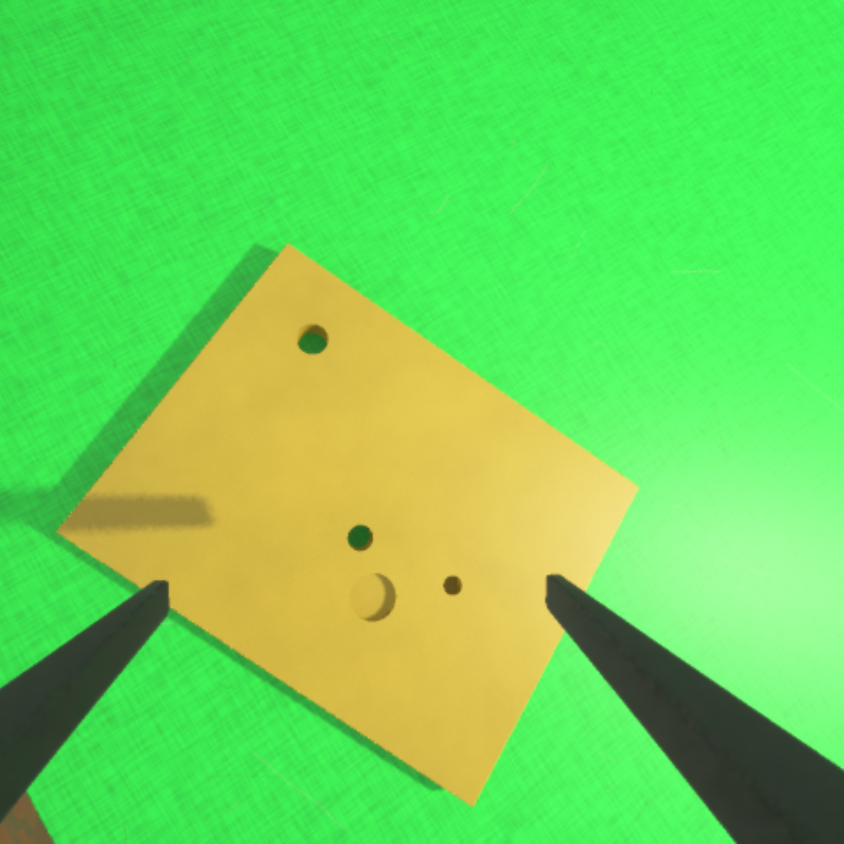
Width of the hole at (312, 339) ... 0.014 m
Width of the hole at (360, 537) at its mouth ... 0.011 m
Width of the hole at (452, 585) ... 0.008 m
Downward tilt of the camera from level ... 74°
